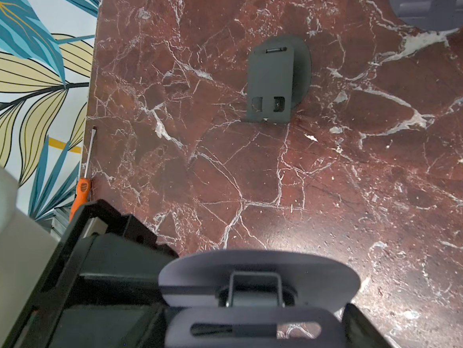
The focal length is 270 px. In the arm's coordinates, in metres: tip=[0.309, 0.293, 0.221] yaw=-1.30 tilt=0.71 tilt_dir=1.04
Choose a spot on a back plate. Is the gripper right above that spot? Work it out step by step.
Back plate: at (255, 347)
Going straight down, the gripper lands at: (251, 317)
Gap right in the picture ≈ 0.007 m
Gap up in the picture ≈ -0.002 m
Picture right, in the arm's axes = (cos(yaw), sin(yaw)) = (cos(-1.30), sin(-1.30)) = (0.267, -0.964)
Picture up, in the arm's axes = (-sin(yaw), cos(yaw)) = (0.964, 0.267)
Move = gap right × picture right + gap up × picture up = 0.007 × (0.267, -0.964) + (-0.002) × (0.964, 0.267) = (0.000, -0.007) m
New position = tip + move = (0.309, 0.293) + (0.000, -0.007) = (0.309, 0.286) m
Distance to move = √(0.000² + (-0.007)²) = 0.007 m
Lined up (within 0.02 m)? 0.007 < 0.02, so yes
